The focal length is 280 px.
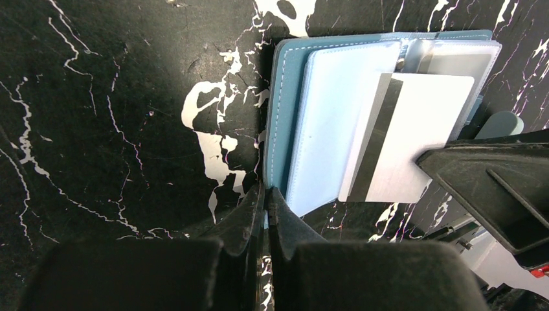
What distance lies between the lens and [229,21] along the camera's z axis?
0.325 feet

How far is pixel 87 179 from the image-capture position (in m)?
0.103

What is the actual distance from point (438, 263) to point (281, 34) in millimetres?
101

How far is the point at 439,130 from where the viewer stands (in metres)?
0.154

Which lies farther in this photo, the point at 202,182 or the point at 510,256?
the point at 510,256

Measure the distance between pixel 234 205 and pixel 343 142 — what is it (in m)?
0.066

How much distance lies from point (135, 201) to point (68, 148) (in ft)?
0.112

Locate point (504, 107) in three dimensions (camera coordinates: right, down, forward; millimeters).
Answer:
(211, -46, 248)

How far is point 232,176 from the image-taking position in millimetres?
137

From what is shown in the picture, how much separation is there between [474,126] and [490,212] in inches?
4.17

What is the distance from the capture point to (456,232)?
0.383 metres

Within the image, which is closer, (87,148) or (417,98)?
(87,148)

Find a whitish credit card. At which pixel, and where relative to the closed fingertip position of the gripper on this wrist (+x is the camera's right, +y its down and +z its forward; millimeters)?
(421, 129), offset (86, -33, 4)

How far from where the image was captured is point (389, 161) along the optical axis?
16.4 cm

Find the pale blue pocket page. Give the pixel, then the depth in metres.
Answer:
[330,122], 0.132 metres

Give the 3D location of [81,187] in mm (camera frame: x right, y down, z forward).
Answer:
(-70, 11, 104)

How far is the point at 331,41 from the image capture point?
115 millimetres

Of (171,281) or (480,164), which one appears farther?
(480,164)

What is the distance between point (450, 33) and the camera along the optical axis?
158mm
